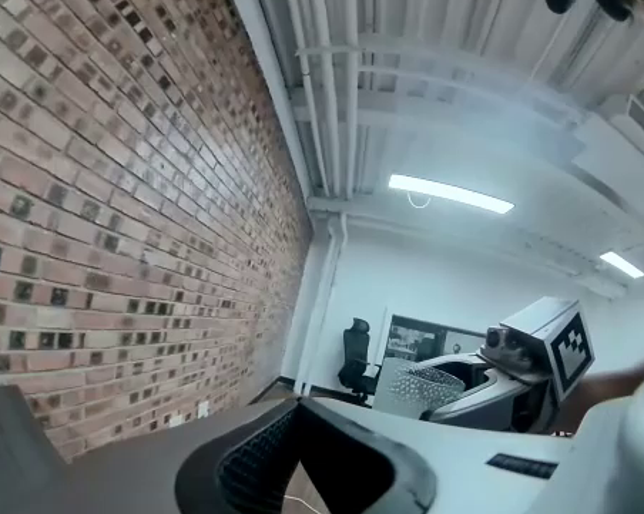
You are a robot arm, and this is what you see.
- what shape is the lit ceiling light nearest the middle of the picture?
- it's a long, thin strip that looks slightly curved.
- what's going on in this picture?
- it's a tilted wide-angle view of a room with a brick wall, white pipes and lights on the ceiling, a black office chair at the back, and gripper-like equipment up close.
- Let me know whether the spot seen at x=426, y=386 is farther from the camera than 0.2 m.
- Nope
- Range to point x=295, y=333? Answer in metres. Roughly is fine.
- 2.9 m.
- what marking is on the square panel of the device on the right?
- a black and white blocky tag pattern
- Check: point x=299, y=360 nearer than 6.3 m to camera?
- Yep
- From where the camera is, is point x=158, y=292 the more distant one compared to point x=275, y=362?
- Nope
